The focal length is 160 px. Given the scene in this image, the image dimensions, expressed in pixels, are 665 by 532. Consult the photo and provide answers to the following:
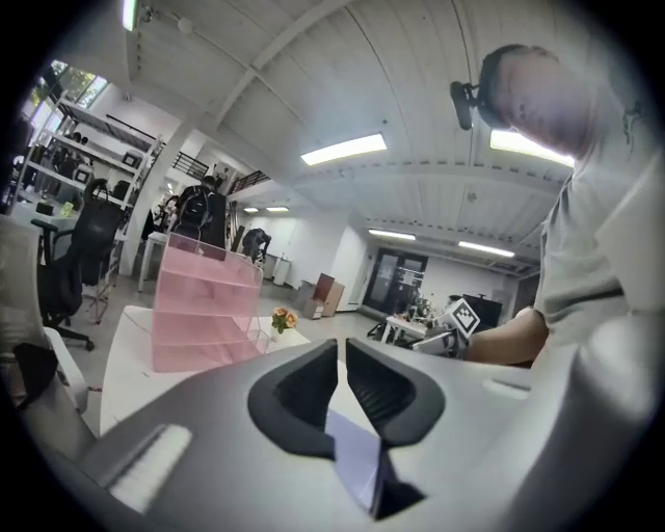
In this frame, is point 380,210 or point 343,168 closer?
point 343,168

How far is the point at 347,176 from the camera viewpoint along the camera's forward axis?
8.161ft

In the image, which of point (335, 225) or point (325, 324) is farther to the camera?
point (335, 225)

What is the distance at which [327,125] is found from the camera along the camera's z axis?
1.666 meters

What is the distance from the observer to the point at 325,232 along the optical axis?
162.29 inches

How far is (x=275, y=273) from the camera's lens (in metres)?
4.275

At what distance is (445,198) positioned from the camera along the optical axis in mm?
2256

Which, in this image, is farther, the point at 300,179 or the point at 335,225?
the point at 335,225

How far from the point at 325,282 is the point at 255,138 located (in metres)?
3.323

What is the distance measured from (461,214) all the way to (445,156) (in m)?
1.435

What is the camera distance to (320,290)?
3715 millimetres

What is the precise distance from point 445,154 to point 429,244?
2.899 metres

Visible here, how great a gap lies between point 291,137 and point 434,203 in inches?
106.86

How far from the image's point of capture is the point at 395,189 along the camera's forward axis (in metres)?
2.601

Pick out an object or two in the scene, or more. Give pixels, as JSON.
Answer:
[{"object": "notebook", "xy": [358, 463]}]

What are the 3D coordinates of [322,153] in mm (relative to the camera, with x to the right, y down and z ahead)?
(-160, -1412, 1739)

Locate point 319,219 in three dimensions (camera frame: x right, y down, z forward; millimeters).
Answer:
(-444, -1266, 4317)

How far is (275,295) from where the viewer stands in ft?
12.672
